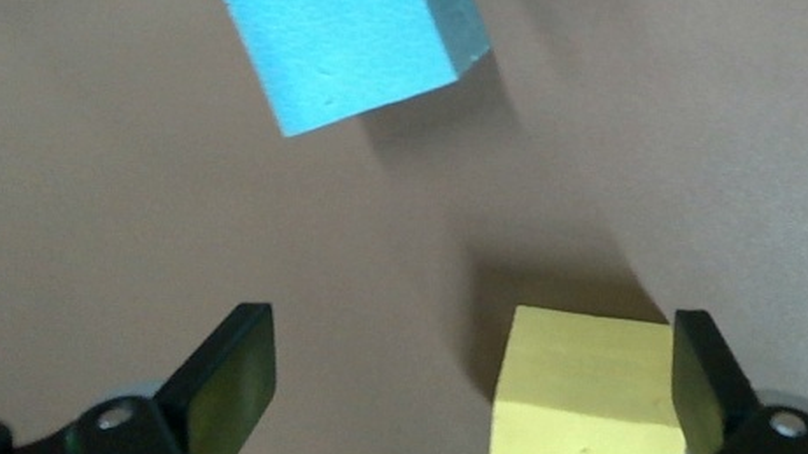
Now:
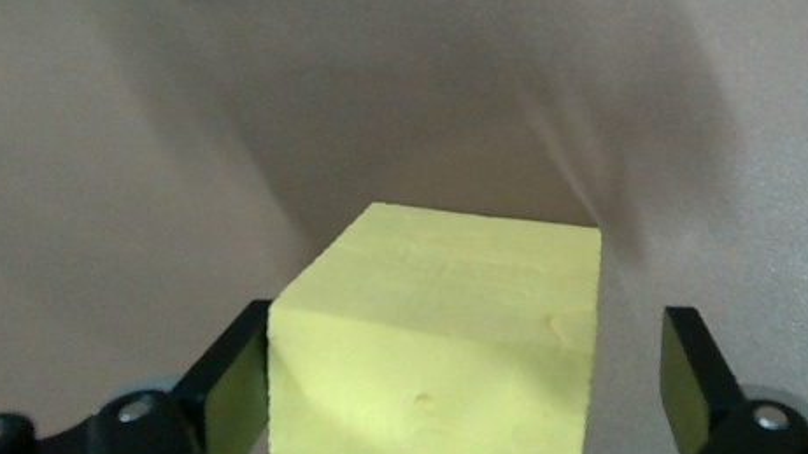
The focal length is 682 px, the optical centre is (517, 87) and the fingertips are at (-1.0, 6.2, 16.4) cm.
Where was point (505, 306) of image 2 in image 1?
[627, 394]
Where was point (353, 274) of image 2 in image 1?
[531, 372]
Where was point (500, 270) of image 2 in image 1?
[618, 365]
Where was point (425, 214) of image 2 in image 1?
[556, 316]
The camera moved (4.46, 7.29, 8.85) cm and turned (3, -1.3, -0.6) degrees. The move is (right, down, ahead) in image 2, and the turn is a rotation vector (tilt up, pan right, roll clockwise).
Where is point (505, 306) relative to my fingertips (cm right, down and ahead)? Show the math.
Match in image 1: (627, 394)
Lens distortion: small
Without the rotation = (627, 394) rotated by (-3, 1.3, 0.6) degrees = (642, 441)
Parallax in x = 642 - 505 = 137 px
Pixels from centre = 642 - 517 = 125 px
Depth = (focal length · move right - pixels from centre · move ahead) / parallax = (682 · 4.46 - 125 · 8.85) / 137 = (3041.72 - 1106.25) / 137 = 1935.47 / 137 = 14.1 cm
Right of the camera = (x - centre x) · depth / focal length = (505 - 517) · 14.1 / 682 = -0.2 cm
Down from the camera = (y - centre y) · depth / focal length = (306 - 87) · 14.1 / 682 = 4.5 cm
From the fingertips = (right, down, depth) - fingertips = (-0.2, 4.5, 14.1) - (-1.0, 6.2, 16.4) = (0.8, -1.7, -2.3) cm
Would closing now pinch that exact spot? no
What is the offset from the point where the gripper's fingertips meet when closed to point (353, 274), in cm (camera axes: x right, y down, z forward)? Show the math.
Match in image 1: (531, 372)
Lens distortion: small
Without the rotation = (531, 372) rotated by (-3, 1.3, 0.6) degrees = (544, 415)
Parallax in x = 544 - 353 = 191 px
Pixels from centre = 544 - 517 = 27 px
Depth = (focal length · move right - pixels from centre · move ahead) / parallax = (682 · 4.46 - 27 · 8.85) / 191 = (3041.72 - 238.95) / 191 = 2802.77 / 191 = 14.7 cm
Right of the camera = (x - centre x) · depth / focal length = (353 - 517) · 14.7 / 682 = -3.5 cm
Down from the camera = (y - centre y) · depth / focal length = (274 - 87) · 14.7 / 682 = 4.0 cm
From the fingertips = (right, down, depth) - fingertips = (-3.5, 4.0, 14.7) - (-1.0, 6.2, 16.4) = (-2.5, -2.2, -1.7) cm
Would closing now pinch that exact spot? no
